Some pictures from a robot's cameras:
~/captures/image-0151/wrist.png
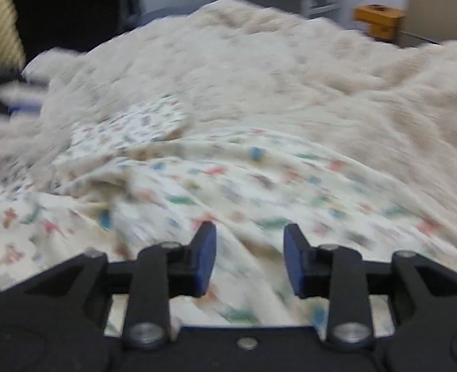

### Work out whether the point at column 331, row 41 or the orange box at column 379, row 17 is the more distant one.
The orange box at column 379, row 17

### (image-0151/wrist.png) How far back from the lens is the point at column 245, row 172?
0.319 m

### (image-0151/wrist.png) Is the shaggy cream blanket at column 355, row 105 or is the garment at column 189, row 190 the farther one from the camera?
The shaggy cream blanket

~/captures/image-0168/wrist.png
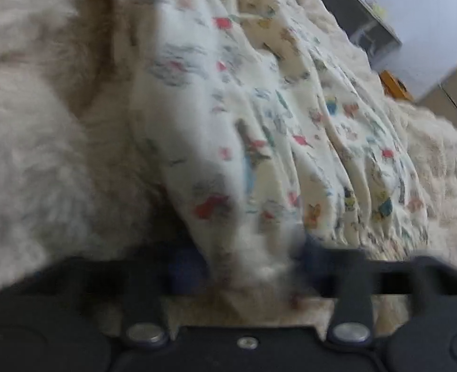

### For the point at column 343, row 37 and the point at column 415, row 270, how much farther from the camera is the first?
1.183 m

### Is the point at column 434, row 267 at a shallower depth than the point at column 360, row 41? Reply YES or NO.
YES

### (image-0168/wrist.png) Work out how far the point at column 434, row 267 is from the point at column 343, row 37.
1.391 m

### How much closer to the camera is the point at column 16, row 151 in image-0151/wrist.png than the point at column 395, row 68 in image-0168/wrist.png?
1.374 m

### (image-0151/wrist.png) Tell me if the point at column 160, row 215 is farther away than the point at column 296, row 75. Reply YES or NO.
NO

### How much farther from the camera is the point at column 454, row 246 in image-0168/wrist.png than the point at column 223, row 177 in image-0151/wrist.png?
0.258 m

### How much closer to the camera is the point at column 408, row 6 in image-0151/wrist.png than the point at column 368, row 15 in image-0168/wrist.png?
0.496 m

